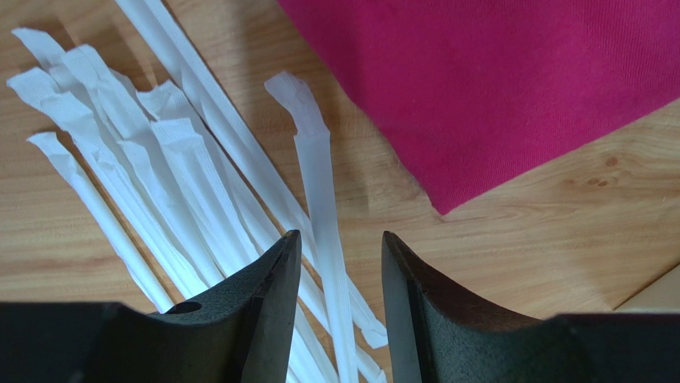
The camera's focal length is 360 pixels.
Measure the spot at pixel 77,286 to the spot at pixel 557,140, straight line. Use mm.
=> Just about 235 millimetres.
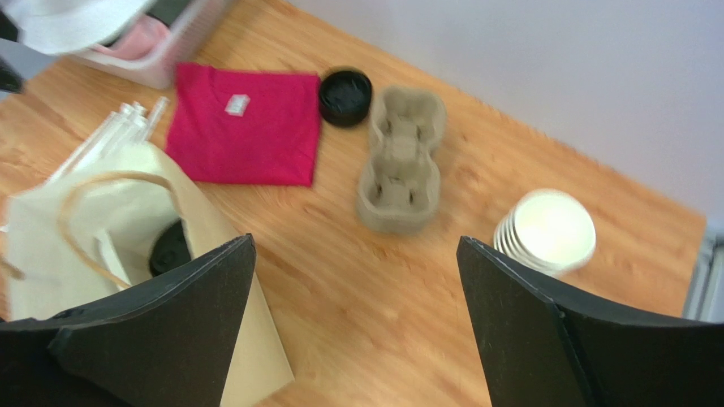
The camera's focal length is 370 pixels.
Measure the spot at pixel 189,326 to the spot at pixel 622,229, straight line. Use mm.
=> Just about 665 millimetres.
